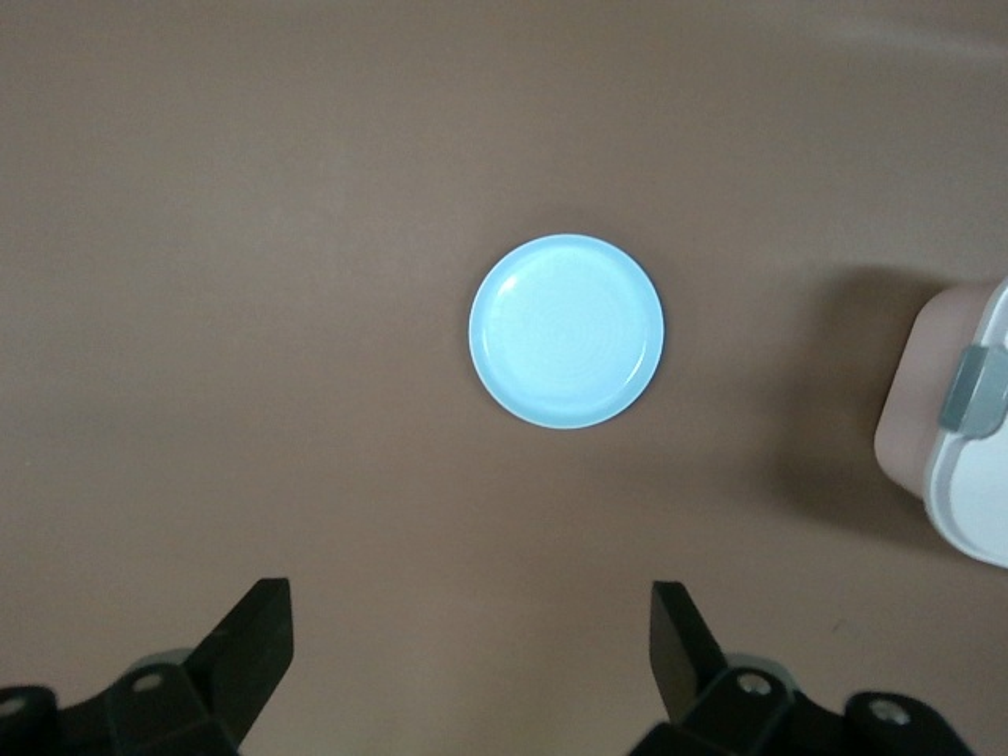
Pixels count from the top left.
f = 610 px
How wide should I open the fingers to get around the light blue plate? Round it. ~0.19 m
